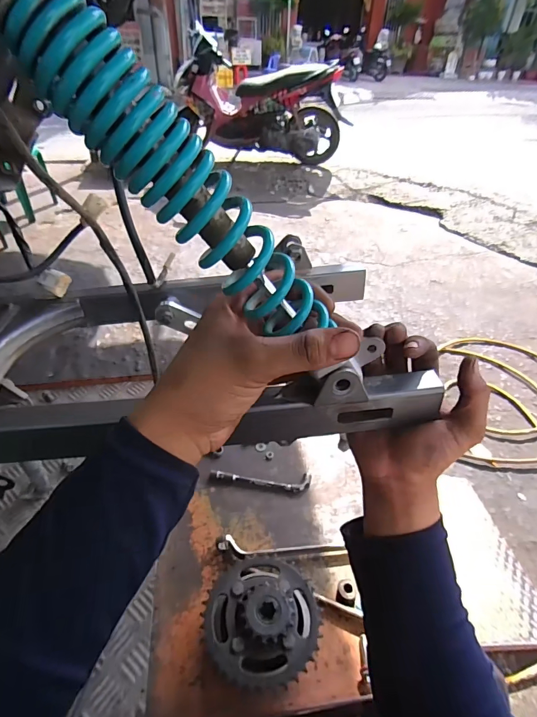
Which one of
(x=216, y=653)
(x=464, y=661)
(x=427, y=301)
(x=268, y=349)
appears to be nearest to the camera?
(x=268, y=349)

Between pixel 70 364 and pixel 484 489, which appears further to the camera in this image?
pixel 70 364

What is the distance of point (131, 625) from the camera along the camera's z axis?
0.48m

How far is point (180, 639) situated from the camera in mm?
483

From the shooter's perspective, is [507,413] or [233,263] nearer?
[233,263]

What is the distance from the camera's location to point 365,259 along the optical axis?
249.0 cm

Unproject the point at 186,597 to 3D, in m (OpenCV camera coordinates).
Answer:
(-0.110, 0.320, 0.519)

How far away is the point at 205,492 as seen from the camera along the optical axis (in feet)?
2.10

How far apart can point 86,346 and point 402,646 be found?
1654 mm

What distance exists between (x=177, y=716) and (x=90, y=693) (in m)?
0.10

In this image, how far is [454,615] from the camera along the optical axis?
0.31m

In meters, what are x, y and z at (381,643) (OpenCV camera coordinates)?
(0.092, 0.232, 0.317)

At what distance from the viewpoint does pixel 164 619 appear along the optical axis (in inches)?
19.61

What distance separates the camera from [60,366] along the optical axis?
5.096 feet

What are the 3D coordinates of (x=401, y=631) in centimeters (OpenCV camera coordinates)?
(10.4, 21.3, 30.3)

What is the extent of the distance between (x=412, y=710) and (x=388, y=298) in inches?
76.02

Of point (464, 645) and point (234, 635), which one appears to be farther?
point (234, 635)

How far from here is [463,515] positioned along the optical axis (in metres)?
1.04

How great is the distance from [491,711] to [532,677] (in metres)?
0.73

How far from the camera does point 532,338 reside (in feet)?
5.88

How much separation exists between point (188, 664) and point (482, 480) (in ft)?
3.38

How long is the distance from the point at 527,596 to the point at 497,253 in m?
2.18

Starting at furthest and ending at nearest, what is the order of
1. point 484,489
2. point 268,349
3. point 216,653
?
point 484,489, point 216,653, point 268,349
